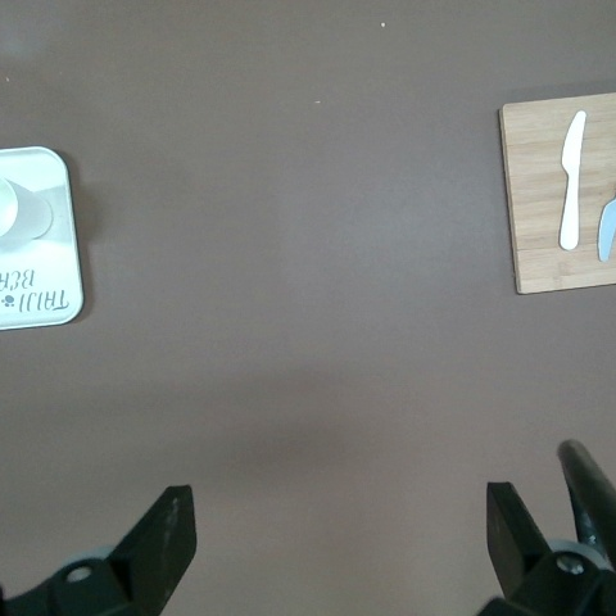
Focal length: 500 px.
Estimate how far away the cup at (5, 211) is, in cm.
56.7
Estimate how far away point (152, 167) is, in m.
0.62
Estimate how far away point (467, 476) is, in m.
0.65
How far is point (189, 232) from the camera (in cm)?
62.5
